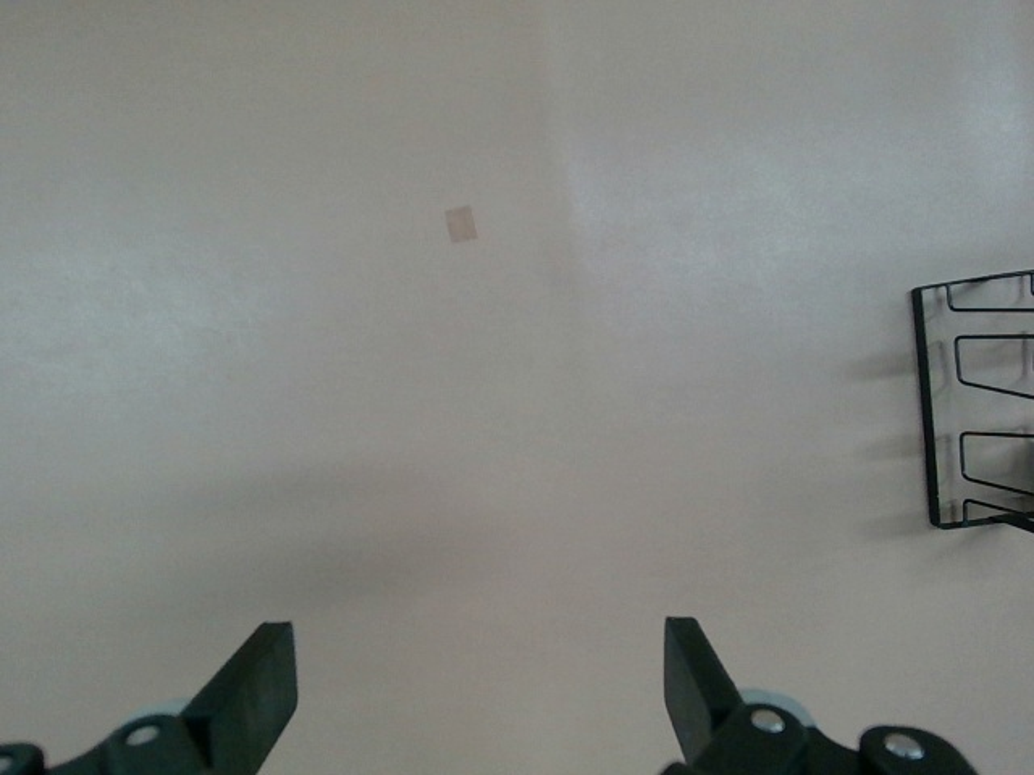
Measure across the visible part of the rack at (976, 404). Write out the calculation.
True size ~ 23.0 cm
Opposite edges: (972, 278), (972, 525)
Size in the image = 525 - 278 = 247 px
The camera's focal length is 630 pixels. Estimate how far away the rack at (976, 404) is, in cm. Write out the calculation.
Depth = focal length * true size / size in the image = 630 * 23.0 / 247 = 58.7 cm
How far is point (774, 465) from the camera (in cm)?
57.9
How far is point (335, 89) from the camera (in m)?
0.548
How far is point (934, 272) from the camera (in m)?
0.565
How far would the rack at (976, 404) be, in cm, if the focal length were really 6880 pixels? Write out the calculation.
Depth = focal length * true size / size in the image = 6880 * 23.0 / 247 = 640.6 cm
